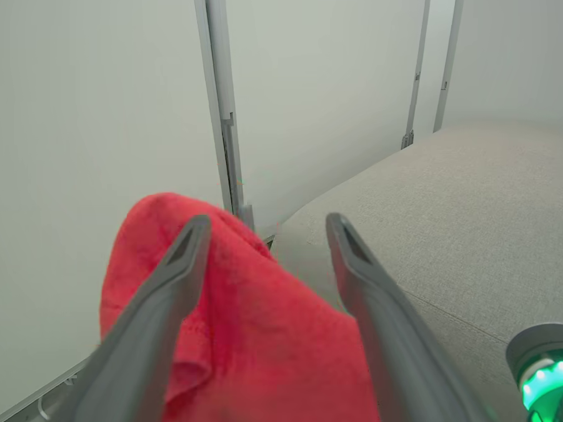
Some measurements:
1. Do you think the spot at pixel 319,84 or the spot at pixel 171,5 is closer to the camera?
the spot at pixel 171,5
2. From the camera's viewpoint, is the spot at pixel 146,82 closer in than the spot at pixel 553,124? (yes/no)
yes
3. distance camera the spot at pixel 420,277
around 43.8 cm
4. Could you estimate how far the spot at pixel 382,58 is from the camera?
around 114.8 cm
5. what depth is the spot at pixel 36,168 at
around 48.6 cm
